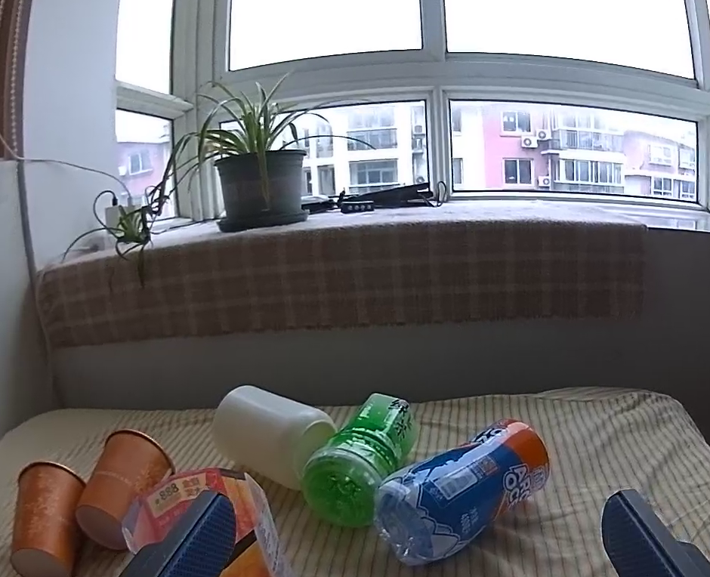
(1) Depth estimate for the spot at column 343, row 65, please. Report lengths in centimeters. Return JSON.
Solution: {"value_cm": 125.7}
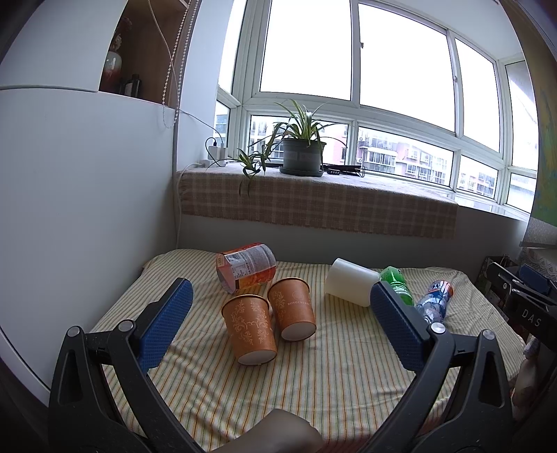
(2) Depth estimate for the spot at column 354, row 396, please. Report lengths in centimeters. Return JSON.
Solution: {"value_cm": 18.9}
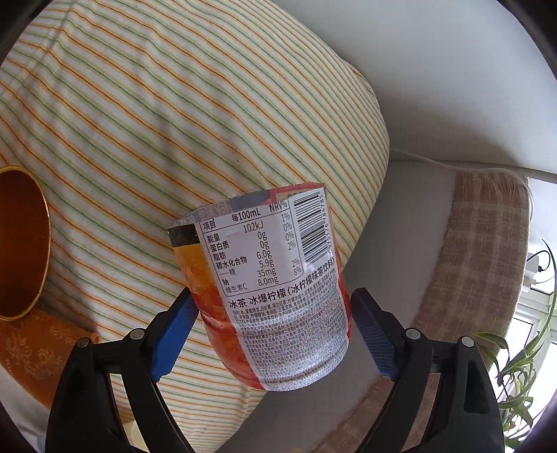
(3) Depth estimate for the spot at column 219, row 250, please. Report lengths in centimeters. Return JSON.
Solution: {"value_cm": 6.7}
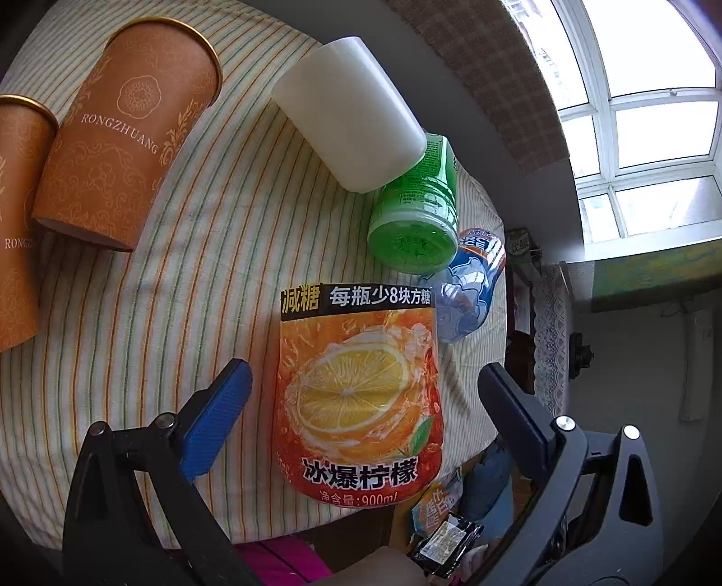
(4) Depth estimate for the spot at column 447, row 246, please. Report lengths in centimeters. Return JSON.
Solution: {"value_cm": 18.5}
